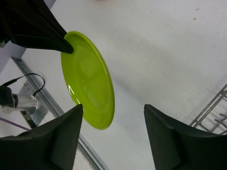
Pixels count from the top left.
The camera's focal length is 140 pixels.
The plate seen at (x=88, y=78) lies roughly 119 mm from the fingertips.
